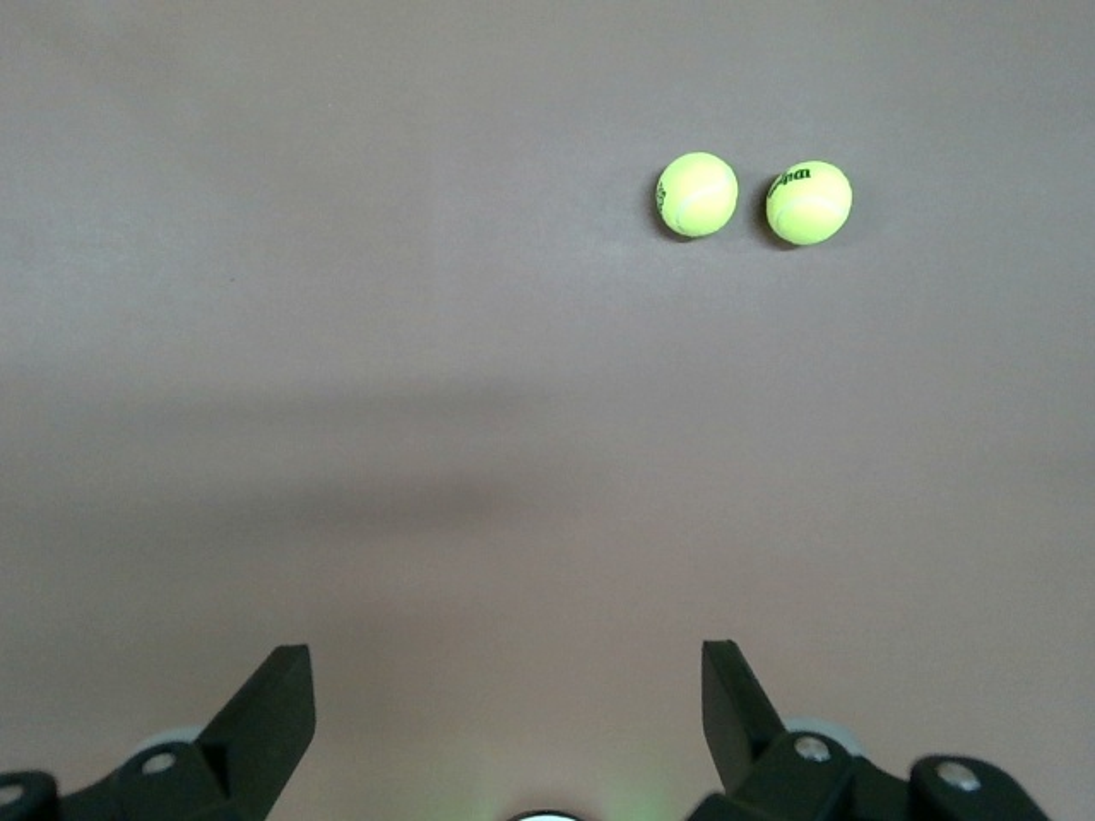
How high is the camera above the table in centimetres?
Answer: 61.9 cm
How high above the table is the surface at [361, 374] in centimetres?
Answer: 0.0 cm
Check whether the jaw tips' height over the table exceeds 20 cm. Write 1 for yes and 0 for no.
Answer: 1
